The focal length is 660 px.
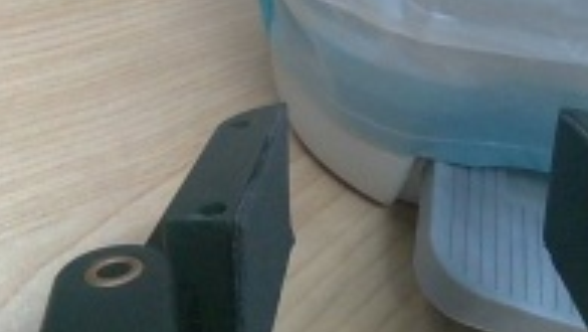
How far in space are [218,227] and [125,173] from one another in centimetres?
9.0

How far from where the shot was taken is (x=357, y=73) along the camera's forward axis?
13.2cm

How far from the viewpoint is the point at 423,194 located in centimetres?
14.6

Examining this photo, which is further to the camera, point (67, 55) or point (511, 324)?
point (67, 55)

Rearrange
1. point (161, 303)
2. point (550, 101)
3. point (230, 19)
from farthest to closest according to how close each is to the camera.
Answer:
point (230, 19), point (550, 101), point (161, 303)

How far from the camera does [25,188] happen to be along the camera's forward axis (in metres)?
0.152

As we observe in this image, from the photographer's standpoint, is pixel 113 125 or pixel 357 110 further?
pixel 113 125

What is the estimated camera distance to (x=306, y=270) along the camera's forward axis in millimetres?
153

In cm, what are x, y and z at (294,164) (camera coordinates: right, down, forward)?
(0.1, -0.1, 17.2)

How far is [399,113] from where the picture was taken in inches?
5.31

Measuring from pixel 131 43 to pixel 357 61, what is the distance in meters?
0.081

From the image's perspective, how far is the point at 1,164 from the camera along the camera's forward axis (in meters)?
0.155

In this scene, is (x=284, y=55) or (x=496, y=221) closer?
(x=496, y=221)

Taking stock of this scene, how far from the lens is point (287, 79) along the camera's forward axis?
0.171m

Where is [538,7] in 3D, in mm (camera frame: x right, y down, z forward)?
(39, -25, 99)

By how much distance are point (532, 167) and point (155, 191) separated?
8.6cm

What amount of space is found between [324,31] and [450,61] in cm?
2.8

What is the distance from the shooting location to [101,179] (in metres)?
0.157

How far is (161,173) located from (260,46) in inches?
2.17

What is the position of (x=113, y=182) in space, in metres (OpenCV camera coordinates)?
(-0.041, 0.004, 0.157)

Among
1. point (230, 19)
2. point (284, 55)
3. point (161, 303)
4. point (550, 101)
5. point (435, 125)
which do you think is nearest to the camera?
point (161, 303)

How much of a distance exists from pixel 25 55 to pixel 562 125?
0.137 metres

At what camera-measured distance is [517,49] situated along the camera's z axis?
10.6 cm
